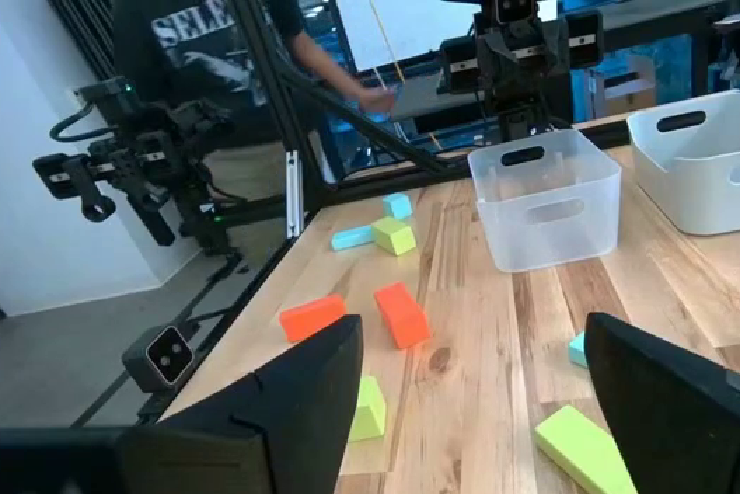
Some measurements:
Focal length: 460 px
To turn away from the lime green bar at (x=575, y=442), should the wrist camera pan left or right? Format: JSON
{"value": "left"}
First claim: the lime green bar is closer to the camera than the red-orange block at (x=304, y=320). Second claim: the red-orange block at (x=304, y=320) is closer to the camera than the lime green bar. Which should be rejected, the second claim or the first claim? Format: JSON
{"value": "the second claim"}
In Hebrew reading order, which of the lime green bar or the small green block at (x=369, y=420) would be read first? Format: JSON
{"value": "the lime green bar"}
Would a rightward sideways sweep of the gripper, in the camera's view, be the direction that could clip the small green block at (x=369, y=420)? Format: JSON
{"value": "no"}
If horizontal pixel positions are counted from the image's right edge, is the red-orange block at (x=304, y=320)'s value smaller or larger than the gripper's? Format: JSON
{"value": "larger"}
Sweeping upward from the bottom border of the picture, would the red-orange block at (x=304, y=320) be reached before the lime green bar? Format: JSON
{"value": "no"}
